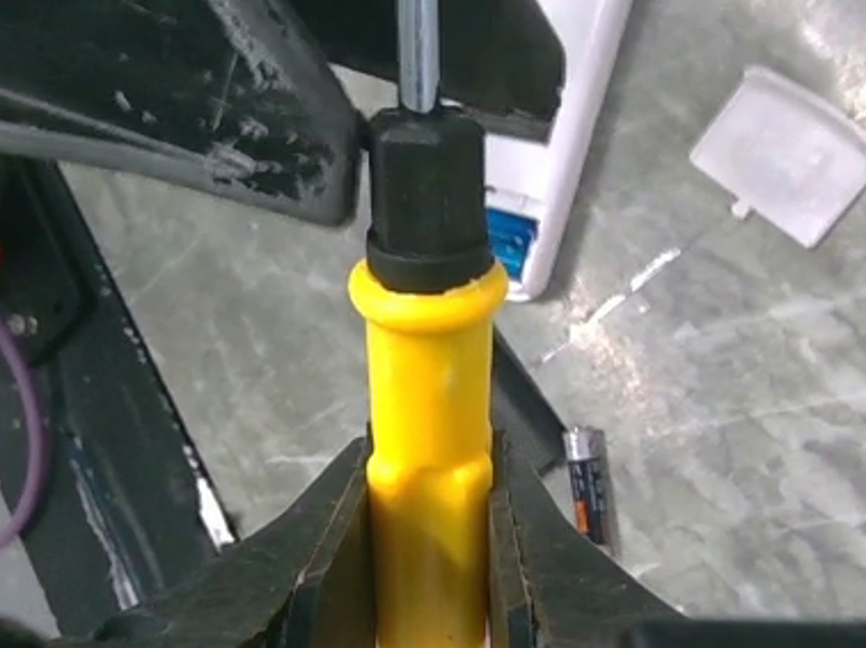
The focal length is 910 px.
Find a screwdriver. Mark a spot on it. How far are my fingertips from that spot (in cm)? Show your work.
Where the fingertips would meet: at (435, 462), depth ~ 14.9 cm
Screwdriver: at (429, 285), depth ~ 10.6 cm
Forward = object depth - fingertip depth = 10.6 - 14.9 = -4.3 cm
Right of the fingertips ~ 0.1 cm
Down from the fingertips ~ -2.6 cm
Straight-line distance = sqrt(forward**2 + right**2 + down**2) = sqrt((-4.3)**2 + 0.1**2 + (-2.6)**2) = 5.0 cm
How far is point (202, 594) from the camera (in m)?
0.085
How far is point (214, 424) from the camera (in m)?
0.385
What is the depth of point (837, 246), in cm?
26.5
